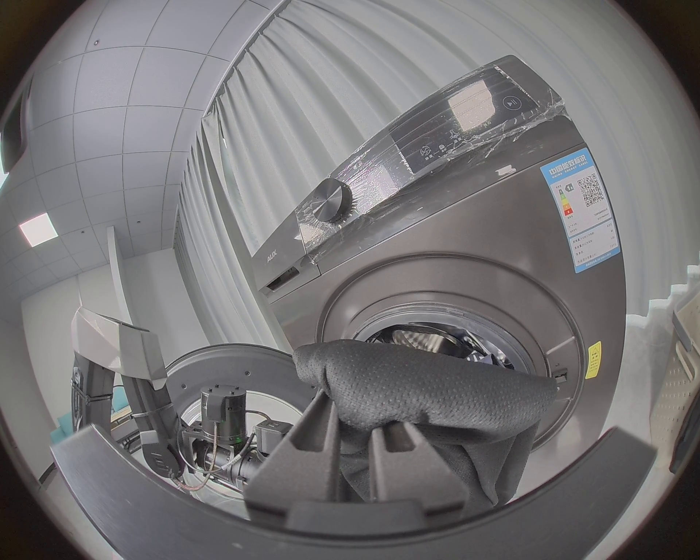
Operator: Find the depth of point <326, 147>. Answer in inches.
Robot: 32.9in
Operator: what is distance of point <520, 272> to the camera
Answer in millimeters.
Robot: 155mm
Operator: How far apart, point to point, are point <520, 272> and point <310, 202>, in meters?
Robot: 0.291m
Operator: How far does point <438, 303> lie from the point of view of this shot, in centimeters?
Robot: 22.3cm
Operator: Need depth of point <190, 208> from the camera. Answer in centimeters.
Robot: 165.4cm
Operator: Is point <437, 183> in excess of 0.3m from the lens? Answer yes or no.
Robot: No
